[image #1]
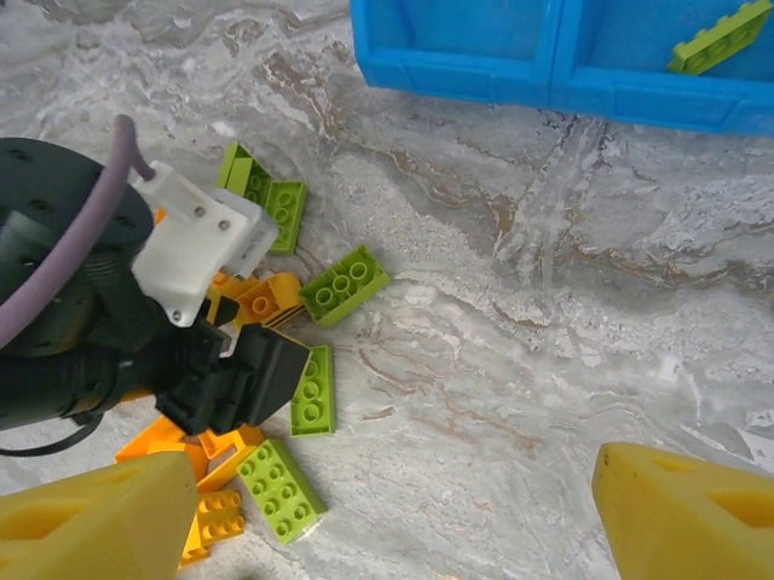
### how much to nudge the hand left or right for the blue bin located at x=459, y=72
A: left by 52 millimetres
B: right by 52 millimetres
B: right by 52 millimetres

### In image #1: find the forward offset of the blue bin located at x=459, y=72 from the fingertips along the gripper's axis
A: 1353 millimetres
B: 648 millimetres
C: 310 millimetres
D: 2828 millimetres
C: 310 millimetres

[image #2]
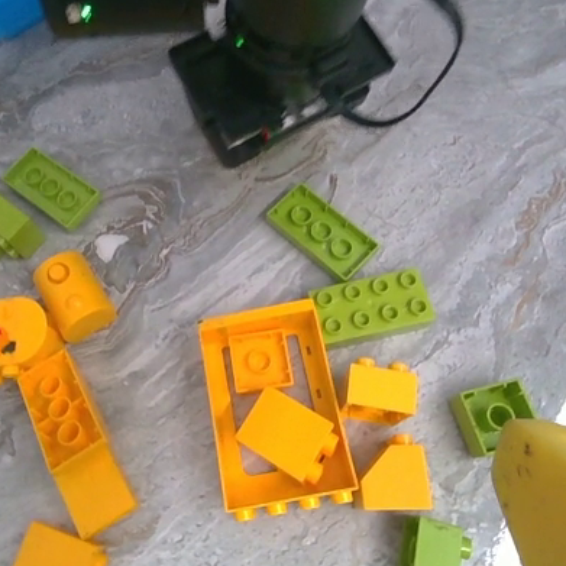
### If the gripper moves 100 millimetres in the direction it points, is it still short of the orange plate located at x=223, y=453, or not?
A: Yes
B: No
A: Yes

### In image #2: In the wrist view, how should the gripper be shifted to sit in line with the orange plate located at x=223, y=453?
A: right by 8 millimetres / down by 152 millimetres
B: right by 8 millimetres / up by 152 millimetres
A: right by 8 millimetres / down by 152 millimetres

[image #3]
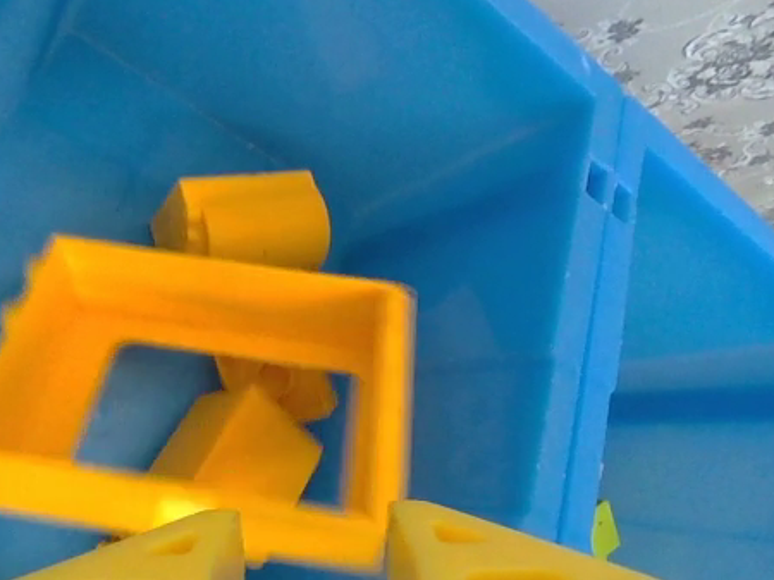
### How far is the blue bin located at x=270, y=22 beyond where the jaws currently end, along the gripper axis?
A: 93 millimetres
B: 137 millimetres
B: 137 millimetres

